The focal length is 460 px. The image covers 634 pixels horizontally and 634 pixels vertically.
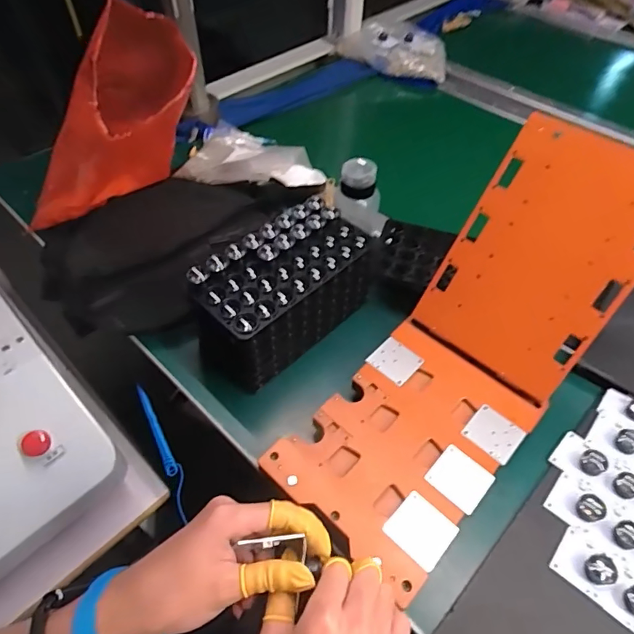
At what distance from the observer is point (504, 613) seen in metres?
0.377

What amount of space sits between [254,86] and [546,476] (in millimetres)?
880

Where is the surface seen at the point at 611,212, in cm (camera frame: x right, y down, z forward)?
(26.4, -9.4, 41.0)

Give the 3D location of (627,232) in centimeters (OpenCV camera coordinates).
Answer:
(27.5, -7.5, 40.5)

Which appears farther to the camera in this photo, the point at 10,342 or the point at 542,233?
the point at 10,342

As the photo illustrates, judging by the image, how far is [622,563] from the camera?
0.395 m

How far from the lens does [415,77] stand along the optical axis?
944mm

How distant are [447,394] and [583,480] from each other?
0.483 feet

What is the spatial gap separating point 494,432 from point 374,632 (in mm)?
228

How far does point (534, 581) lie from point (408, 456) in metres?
0.143

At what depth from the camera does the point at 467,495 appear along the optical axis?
40.3cm

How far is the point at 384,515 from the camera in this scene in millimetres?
396

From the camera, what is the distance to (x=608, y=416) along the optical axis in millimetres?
482

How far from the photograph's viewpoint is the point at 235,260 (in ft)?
1.537

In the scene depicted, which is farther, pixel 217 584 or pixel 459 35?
pixel 459 35

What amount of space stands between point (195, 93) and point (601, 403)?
0.739 m

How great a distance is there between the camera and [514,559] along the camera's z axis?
0.399 metres

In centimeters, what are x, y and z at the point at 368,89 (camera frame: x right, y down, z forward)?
(10.9, -47.6, 95.7)

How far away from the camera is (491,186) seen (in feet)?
1.505

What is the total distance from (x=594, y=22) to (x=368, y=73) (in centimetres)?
66.1

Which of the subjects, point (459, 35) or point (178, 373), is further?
point (459, 35)

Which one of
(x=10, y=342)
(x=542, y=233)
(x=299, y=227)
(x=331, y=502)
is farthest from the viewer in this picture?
(x=10, y=342)

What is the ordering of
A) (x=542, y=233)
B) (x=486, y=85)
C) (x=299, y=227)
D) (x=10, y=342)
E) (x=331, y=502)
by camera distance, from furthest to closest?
(x=486, y=85)
(x=10, y=342)
(x=299, y=227)
(x=542, y=233)
(x=331, y=502)
